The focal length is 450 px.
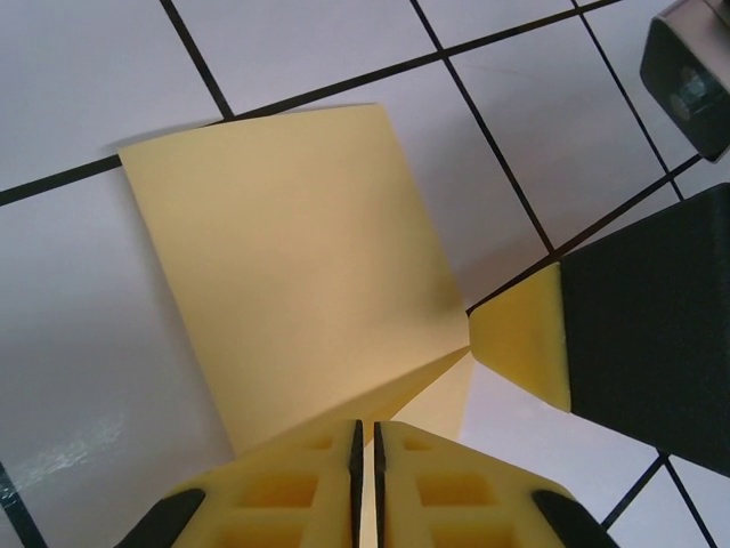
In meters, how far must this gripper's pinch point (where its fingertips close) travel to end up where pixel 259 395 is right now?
0.056

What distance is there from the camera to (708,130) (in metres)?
0.139

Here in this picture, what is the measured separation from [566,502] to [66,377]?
12.4cm

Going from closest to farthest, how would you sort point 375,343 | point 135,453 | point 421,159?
point 135,453
point 375,343
point 421,159

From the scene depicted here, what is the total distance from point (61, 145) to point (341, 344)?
0.105 m

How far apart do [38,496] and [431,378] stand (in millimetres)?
119

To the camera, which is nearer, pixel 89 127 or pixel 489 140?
pixel 89 127

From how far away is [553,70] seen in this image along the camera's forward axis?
0.220m

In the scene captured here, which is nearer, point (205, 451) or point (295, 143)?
point (205, 451)

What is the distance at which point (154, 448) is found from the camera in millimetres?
126

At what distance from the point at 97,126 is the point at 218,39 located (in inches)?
2.06

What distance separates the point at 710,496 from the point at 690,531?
2.0 cm

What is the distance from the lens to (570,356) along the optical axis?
0.349 ft

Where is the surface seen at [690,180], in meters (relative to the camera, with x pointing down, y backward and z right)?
(-0.052, -0.244, 0.179)

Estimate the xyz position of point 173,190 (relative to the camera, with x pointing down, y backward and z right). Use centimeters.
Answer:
(-2.7, -14.1, -5.9)

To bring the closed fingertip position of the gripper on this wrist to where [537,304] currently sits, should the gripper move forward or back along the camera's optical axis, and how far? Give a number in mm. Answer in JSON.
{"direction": "forward", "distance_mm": 18}

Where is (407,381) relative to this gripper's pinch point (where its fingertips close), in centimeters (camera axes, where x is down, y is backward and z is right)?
(0.3, -6.4, 1.4)

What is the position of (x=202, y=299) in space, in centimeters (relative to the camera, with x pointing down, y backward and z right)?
(0.7, -13.8, -4.9)

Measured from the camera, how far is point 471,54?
0.202 metres

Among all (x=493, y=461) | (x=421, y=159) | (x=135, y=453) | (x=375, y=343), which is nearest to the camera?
(x=493, y=461)

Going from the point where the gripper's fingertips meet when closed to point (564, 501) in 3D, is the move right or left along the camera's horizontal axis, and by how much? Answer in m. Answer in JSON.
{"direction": "right", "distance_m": 0.026}

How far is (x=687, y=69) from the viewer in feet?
0.436

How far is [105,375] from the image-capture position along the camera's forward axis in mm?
125

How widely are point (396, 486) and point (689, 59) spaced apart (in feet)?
0.475

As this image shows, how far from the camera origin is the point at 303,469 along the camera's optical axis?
7.1 centimetres

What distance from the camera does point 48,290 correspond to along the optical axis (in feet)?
0.407

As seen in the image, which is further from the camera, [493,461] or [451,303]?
[451,303]
